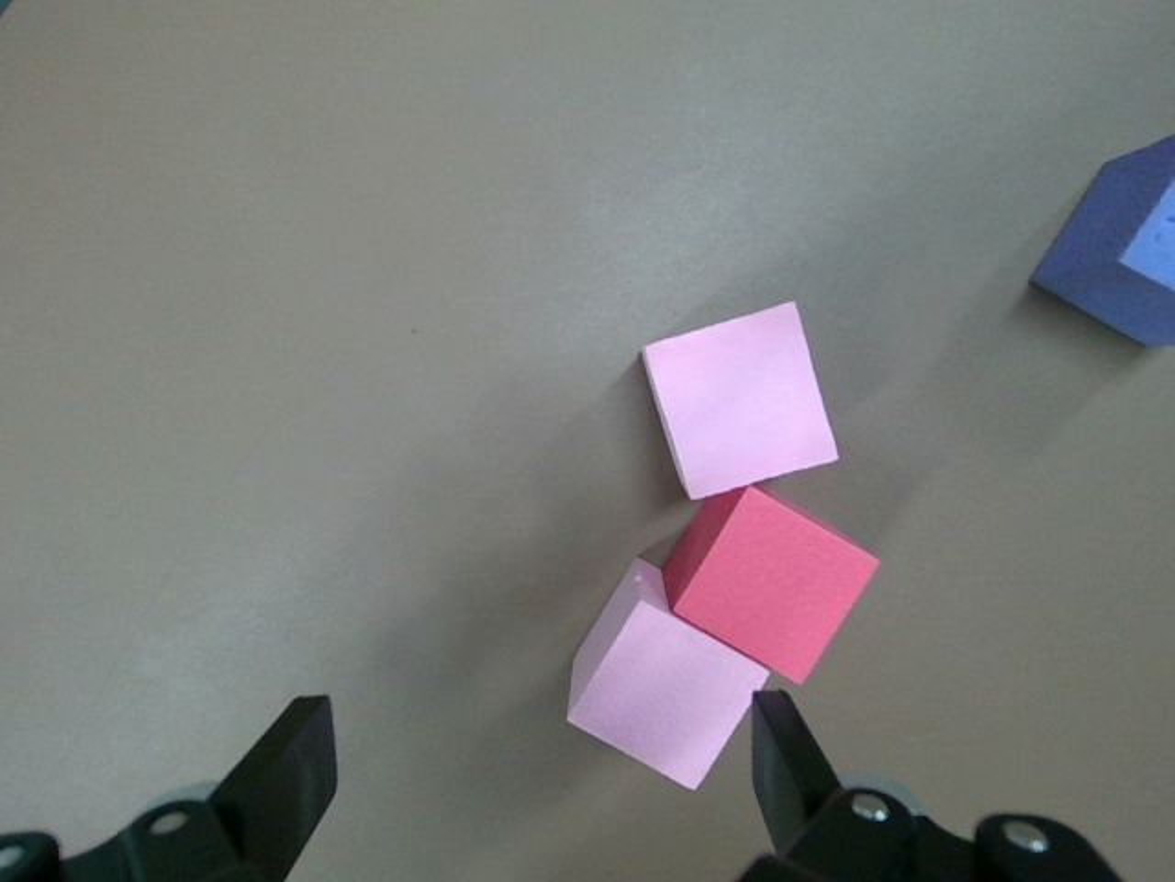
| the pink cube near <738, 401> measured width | 5.9 cm |
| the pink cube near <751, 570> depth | 27.5 cm |
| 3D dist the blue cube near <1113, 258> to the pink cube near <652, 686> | 23.8 cm |
